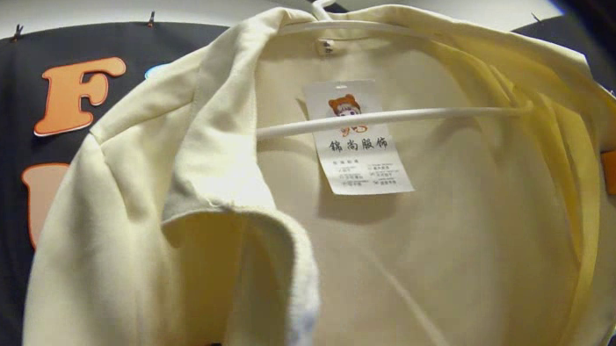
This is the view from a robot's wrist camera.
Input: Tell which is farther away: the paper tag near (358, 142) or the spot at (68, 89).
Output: Out of the paper tag near (358, 142) and the spot at (68, 89), the one further from the camera is the spot at (68, 89).
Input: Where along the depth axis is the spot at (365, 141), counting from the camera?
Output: The camera's distance to the spot at (365, 141) comes out to 18.3 centimetres.
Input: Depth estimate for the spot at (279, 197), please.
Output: From the lens, the spot at (279, 197) is about 16.1 centimetres away.
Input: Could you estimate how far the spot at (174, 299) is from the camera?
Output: The z-distance from the camera to the spot at (174, 299) is 11.8 centimetres.
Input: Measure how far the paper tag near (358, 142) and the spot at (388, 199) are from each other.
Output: The distance from the paper tag near (358, 142) to the spot at (388, 199) is 4.5 centimetres.
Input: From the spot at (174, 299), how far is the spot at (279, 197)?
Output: The straight-line distance between the spot at (174, 299) and the spot at (279, 197) is 8.8 centimetres.
